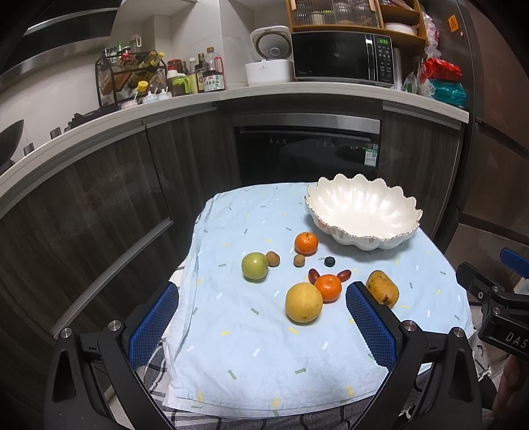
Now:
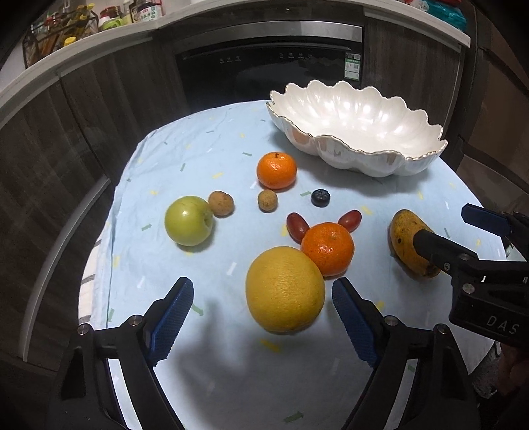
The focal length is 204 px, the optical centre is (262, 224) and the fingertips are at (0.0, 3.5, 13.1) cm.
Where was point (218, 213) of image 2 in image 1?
[270, 264]
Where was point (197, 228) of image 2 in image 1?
[261, 270]
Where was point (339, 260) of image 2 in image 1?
[332, 292]
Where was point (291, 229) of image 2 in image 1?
[310, 277]
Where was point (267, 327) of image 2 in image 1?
[294, 316]
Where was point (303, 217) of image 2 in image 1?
[317, 271]
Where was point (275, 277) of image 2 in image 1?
[301, 293]
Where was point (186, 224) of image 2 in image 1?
[255, 267]
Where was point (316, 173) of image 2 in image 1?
[330, 246]
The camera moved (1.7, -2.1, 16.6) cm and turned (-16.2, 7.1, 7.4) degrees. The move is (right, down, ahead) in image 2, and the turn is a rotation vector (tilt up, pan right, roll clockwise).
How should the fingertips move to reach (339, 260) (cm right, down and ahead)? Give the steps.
In image 1: (332, 292)
Lens distortion: too large to triangulate
Depth by eye ≈ 14.5 cm
Right of the camera ≈ 5.8 cm
Down from the camera ≈ 2.7 cm
Offset = (right, down, depth) − fingertips = (5.8, 2.7, 14.5) − (0.0, 3.5, 13.1) = (5.8, -0.8, 1.4) cm
Between the fingers? no
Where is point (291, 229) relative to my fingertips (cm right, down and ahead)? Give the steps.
In image 1: (310, 277)
Lens distortion: too large to triangulate
Depth by eye ≈ 18.7 cm
Right of the camera = (x − centre x) × depth ÷ focal length = (291 − 262) × 18.7 ÷ 204 = 2.7 cm
Down from the camera = (y − centre y) × depth ÷ focal length = (229 − 224) × 18.7 ÷ 204 = 0.5 cm
Offset = (right, down, depth) − fingertips = (2.7, 0.5, 18.7) − (0.0, 3.5, 13.1) = (2.7, -3.0, 5.6) cm
Between the fingers? no
